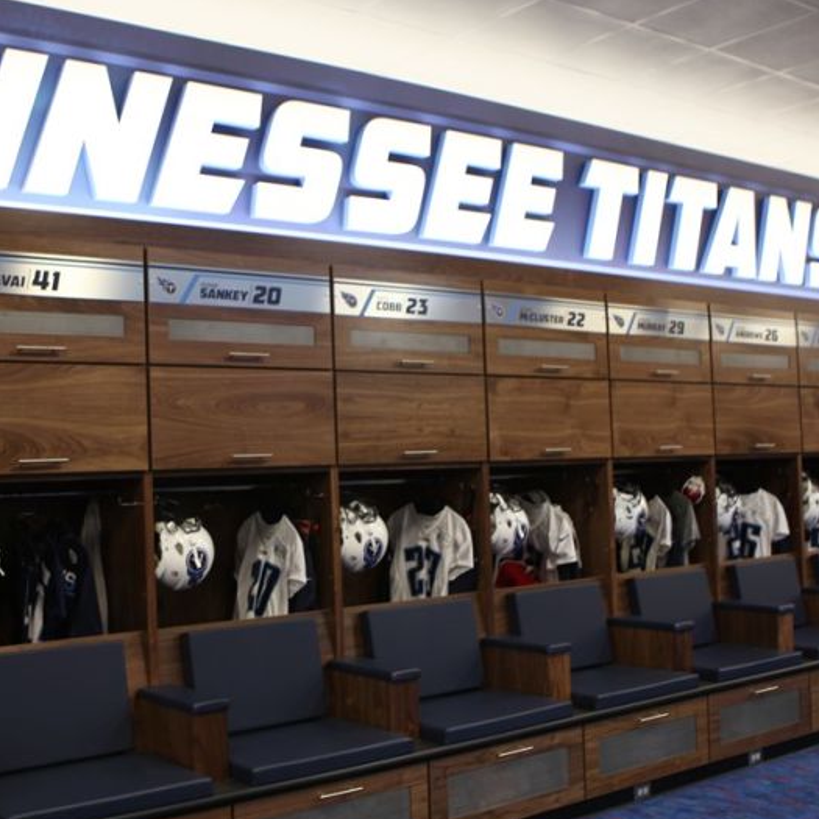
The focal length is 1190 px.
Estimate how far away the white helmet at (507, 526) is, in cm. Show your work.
Edge pixels: (496, 491), (499, 560)
Actual span ~ 30.6 cm
Span in pixels = sqrt((499 - 496)**2 + (560 - 491)**2) = 69 px
Distance from the camera = focal length * actual span / span in pixels = 1190 * 30.6 / 69 = 527.7 cm
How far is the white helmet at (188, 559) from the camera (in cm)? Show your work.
Edge pixels: (185, 518), (185, 590)
Actual span ~ 26.2 cm
Span in pixels = 590 - 518 = 72 px
Distance from the camera = focal length * actual span / span in pixels = 1190 * 26.2 / 72 = 433.0 cm
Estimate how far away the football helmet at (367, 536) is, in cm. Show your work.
Edge pixels: (356, 499), (356, 573)
Actual span ~ 29.9 cm
Span in pixels = 573 - 499 = 74 px
Distance from the camera = focal length * actual span / span in pixels = 1190 * 29.9 / 74 = 480.8 cm
